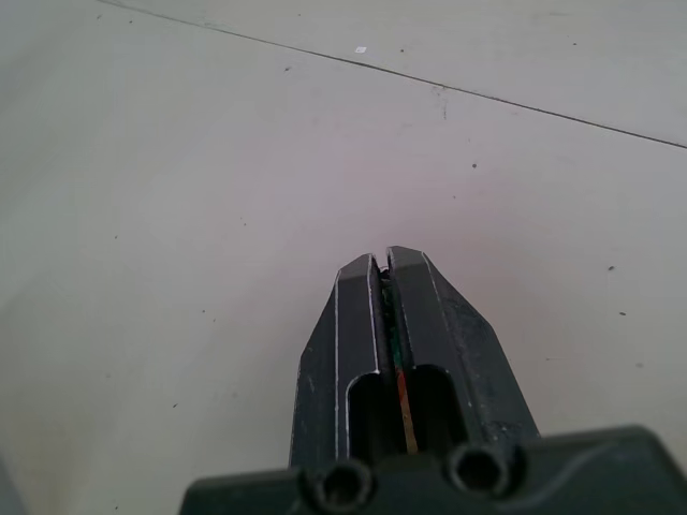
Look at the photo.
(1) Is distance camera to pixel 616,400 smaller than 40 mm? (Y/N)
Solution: N
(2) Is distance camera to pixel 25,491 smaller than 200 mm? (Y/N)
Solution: Y
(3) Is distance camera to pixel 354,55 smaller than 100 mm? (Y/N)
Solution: N
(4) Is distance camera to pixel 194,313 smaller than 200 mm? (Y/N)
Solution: Y
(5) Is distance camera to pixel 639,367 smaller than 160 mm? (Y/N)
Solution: Y
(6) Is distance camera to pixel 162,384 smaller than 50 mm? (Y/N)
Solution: N
